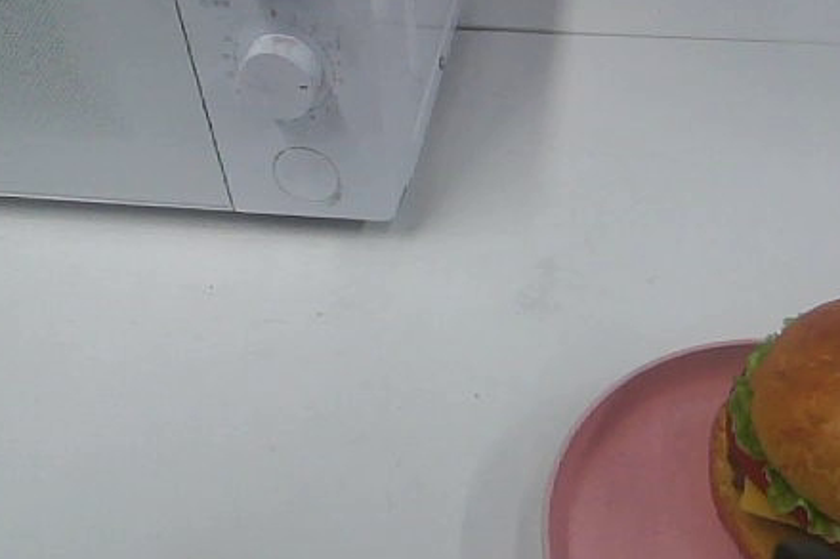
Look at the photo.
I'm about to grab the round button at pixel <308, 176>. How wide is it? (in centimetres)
3.5cm
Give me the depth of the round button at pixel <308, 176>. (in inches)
20.3in
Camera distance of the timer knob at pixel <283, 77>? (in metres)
0.454m
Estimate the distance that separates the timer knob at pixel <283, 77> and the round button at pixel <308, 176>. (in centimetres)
7.1cm
